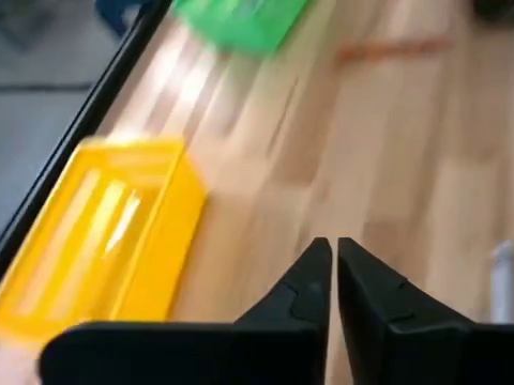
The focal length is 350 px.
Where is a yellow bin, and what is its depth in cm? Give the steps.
Location: (95, 267)
Edge pixels: (38, 215), (174, 287)
Apparent size = √((174 - 38)² + (287 - 215)²) = 154 px
Real size ≈ 11.9 cm
Distance = focal length × real size / apparent size = 350 × 11.9 / 154 = 27.0 cm
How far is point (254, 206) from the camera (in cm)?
27.2
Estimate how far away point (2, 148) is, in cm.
216.5
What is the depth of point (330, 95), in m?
0.301
